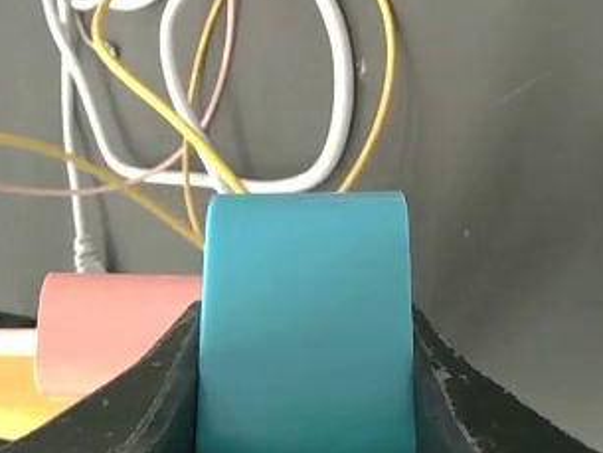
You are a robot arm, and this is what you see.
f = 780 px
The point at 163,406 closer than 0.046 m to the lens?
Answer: No.
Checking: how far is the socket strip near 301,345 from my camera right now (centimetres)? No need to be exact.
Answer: 11 cm.
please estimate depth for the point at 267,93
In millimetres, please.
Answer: 344 mm.
